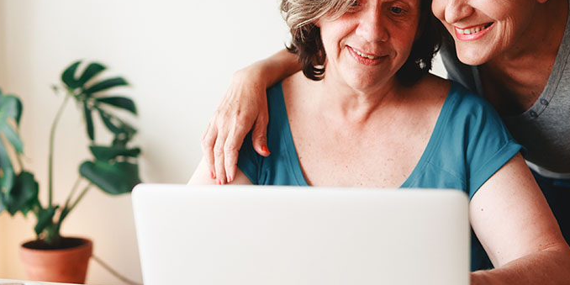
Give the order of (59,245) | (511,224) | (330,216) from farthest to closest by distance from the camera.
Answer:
(59,245) > (511,224) > (330,216)

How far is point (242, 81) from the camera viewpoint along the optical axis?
1.53 metres

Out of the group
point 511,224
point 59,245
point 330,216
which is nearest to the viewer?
point 330,216

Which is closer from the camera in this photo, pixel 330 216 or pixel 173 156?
pixel 330 216

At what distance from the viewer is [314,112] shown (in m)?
1.57

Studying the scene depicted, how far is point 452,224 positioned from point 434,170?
2.15ft

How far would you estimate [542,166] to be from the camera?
173 cm

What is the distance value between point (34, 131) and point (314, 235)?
2784mm

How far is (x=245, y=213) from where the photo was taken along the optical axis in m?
0.84

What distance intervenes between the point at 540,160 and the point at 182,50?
6.05 ft

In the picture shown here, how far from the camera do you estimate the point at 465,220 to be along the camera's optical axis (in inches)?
31.7

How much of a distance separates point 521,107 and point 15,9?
2.38m

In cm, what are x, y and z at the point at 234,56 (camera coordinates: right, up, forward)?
(-20, 34, 318)

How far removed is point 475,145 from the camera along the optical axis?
56.5 inches

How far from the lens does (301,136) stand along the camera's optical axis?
1554mm

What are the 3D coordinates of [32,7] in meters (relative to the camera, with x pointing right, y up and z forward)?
(-1.05, 0.56, 3.31)

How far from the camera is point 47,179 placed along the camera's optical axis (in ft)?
11.2

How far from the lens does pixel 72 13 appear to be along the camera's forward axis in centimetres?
329

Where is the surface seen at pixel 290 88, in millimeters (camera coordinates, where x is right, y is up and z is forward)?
(11, 108, 1617)

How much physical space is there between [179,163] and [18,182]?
668 mm

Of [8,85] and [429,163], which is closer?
[429,163]

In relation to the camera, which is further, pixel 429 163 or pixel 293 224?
pixel 429 163

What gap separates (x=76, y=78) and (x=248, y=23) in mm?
722
